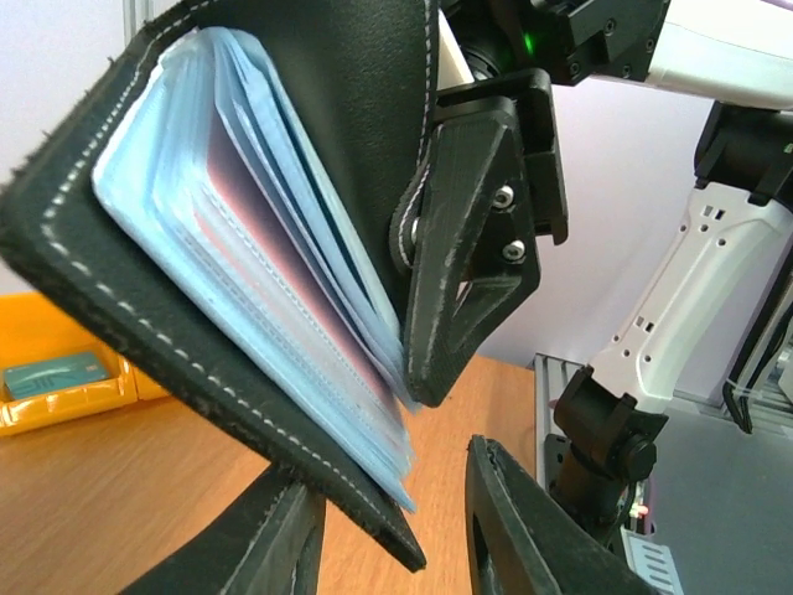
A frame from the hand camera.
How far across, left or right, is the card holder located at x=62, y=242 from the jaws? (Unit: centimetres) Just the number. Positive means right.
-3.3

